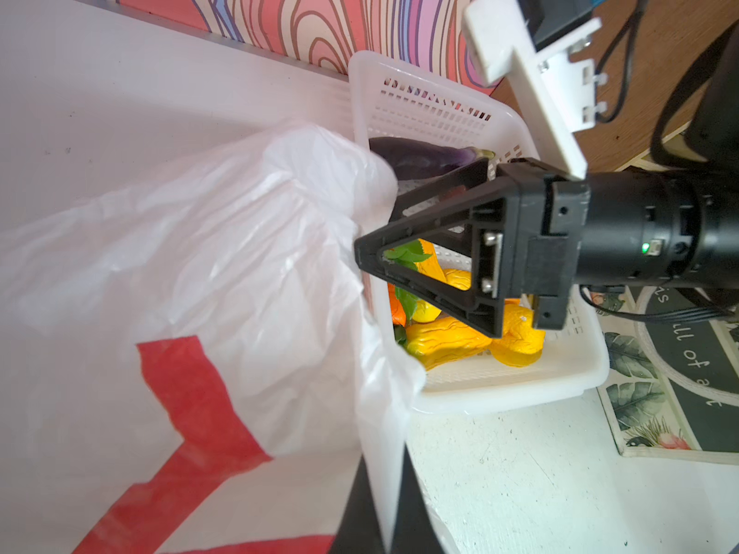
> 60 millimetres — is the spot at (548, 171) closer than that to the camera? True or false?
false
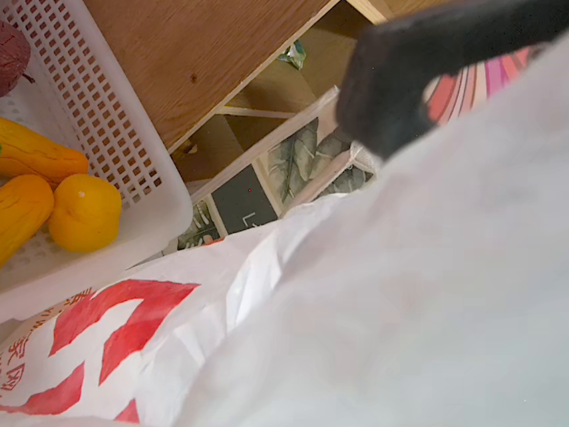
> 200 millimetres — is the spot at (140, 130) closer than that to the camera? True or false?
false
